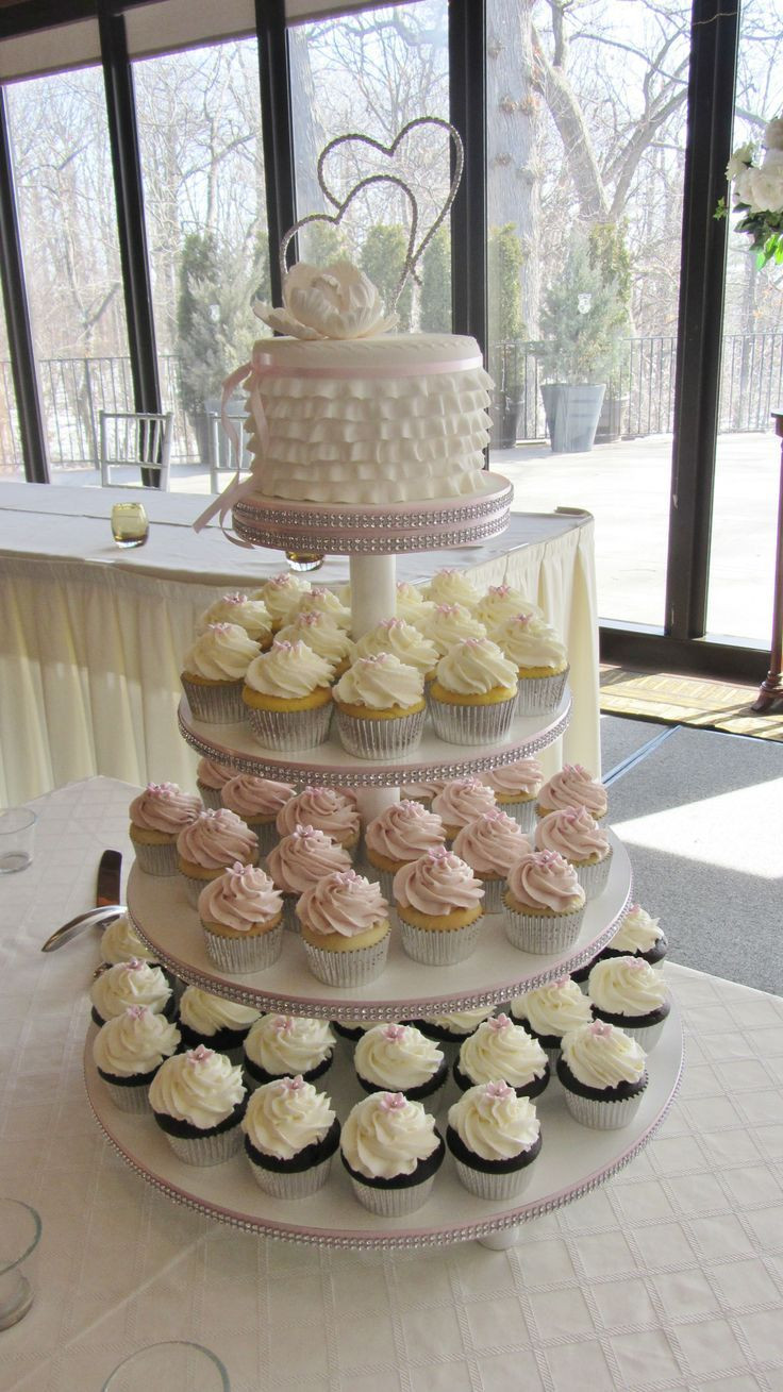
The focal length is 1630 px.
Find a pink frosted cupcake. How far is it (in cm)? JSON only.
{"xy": [345, 928], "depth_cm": 118.8}
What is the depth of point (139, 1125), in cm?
126.5
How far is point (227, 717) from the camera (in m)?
1.322
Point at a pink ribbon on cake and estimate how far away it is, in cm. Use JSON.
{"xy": [257, 413], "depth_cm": 123.4}
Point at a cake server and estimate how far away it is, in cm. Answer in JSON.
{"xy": [100, 901], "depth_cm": 160.9}
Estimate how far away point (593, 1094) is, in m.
1.230
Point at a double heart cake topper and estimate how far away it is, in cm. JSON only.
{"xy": [383, 179], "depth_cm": 125.5}
